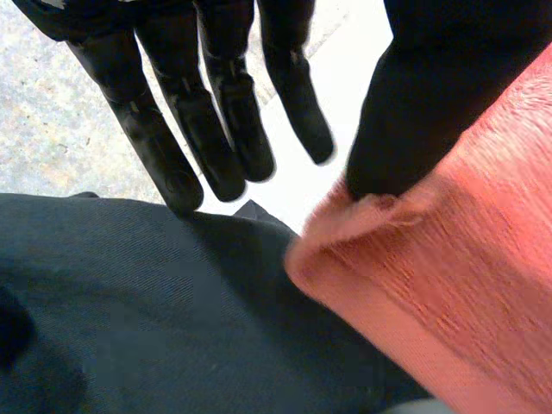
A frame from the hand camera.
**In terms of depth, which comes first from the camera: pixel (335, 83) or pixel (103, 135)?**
Pixel (335, 83).

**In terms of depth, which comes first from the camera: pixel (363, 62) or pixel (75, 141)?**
Pixel (363, 62).

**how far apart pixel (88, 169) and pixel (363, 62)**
0.403 m.

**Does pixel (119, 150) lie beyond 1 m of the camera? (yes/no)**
No.

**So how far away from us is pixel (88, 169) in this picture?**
0.489 m.

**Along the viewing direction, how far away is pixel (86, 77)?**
0.463 m.

